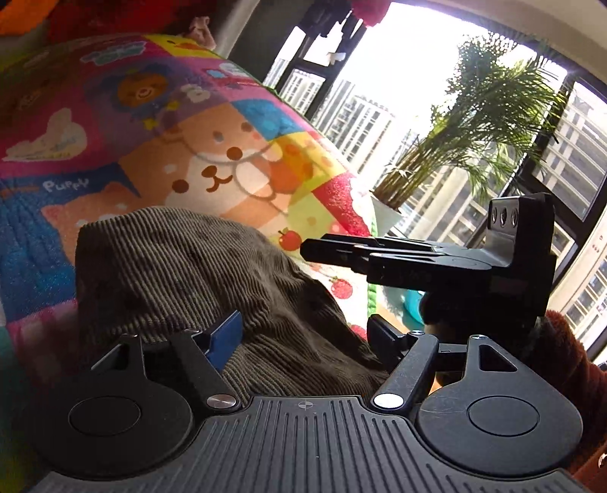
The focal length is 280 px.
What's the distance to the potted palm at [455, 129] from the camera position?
Roughly 60.0 in.

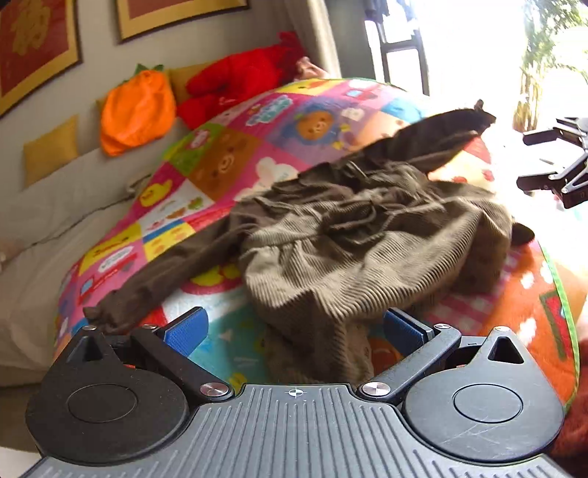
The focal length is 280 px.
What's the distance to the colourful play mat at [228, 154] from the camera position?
Roughly 26.7 in.

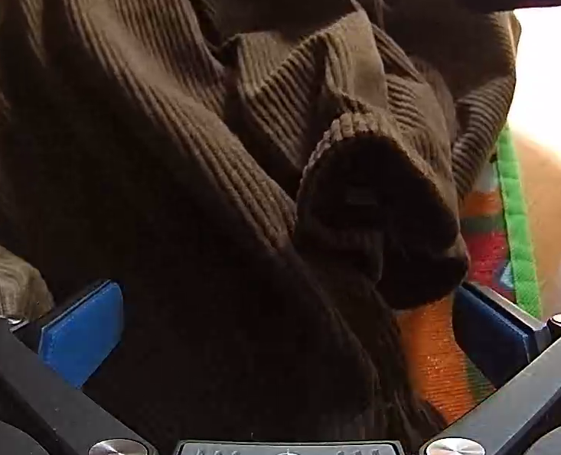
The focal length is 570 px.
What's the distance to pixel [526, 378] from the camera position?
Roughly 3.2 in.

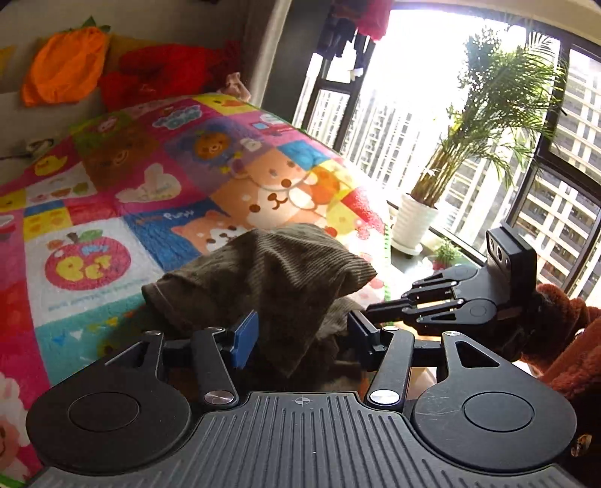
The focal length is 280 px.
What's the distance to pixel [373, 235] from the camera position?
Roughly 21.6 in.

